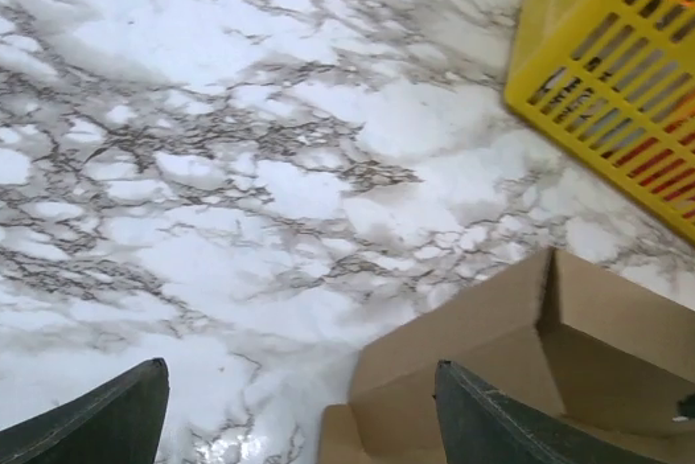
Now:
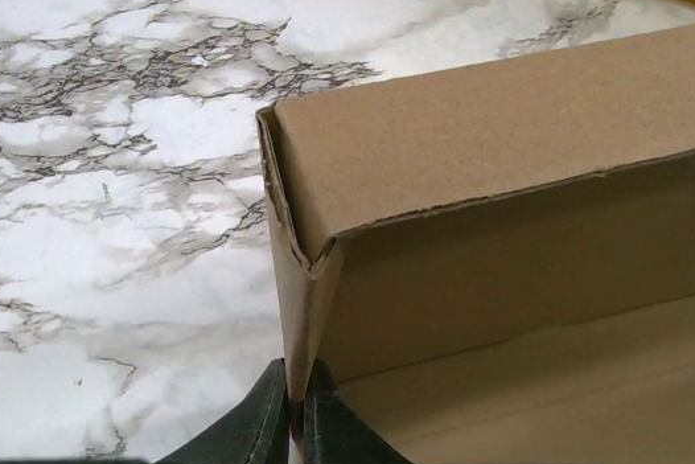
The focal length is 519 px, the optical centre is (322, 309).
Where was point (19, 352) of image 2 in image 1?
[178, 338]
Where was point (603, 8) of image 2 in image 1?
[557, 170]
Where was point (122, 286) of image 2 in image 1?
[251, 302]
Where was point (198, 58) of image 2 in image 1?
[302, 137]
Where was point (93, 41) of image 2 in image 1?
[227, 102]
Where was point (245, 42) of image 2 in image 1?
[334, 133]
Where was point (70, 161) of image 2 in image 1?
[212, 196]
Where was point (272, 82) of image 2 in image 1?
[352, 169]
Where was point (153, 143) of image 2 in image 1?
[272, 196]
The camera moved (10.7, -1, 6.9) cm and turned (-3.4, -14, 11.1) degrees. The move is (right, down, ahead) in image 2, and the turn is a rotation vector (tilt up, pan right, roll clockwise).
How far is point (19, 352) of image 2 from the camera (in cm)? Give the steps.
Match in image 1: (178, 338)
Lens distortion: small
With the camera's turn undone = (178, 338) rotated by (3.4, 14, -11.1) degrees = (313, 321)
Parallax in x = 313 - 19 = 294 px
Pixels from centre = 313 - 322 = -9 px
Depth = (focal length * move right - pixels from centre * move ahead) / parallax = (519 * 10.7 - (-9) * 6.9) / 294 = (5553.3 - (-62.1)) / 294 = 5615.4 / 294 = 19.1 cm
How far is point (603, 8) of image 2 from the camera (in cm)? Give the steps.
Match in image 1: (557, 170)
Lens distortion: small
With the camera's turn undone = (557, 170) rotated by (3.4, 14, -11.1) degrees = (697, 48)
Parallax in x = 697 - 603 = 94 px
Pixels from centre = 697 - 322 = 375 px
Depth = (focal length * move right - pixels from centre * move ahead) / parallax = (519 * 10.7 - 375 * 6.9) / 94 = (5553.3 - 2587.5) / 94 = 2965.8 / 94 = 31.6 cm
